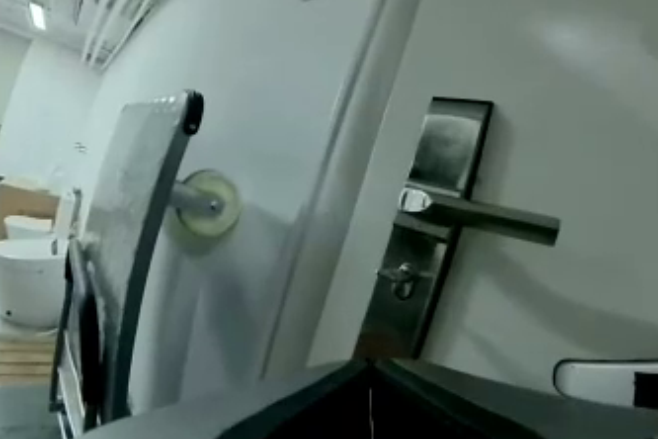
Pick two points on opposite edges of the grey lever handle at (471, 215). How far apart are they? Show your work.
Physical span ~ 12.0 cm
Endpoints: (399, 200), (555, 234)
Span in pixels = sqrt((555 - 399)**2 + (234 - 200)**2) = 160 px
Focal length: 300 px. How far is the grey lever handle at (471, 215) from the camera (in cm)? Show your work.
Distance from the camera = focal length * physical span / span in pixels = 300 * 12.0 / 160 = 22.5 cm
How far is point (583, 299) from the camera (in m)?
0.217
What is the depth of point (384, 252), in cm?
32.0
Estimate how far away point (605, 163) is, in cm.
22.4
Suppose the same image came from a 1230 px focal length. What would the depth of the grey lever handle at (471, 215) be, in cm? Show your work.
Distance from the camera = focal length * physical span / span in pixels = 1230 * 12.0 / 160 = 92.2 cm
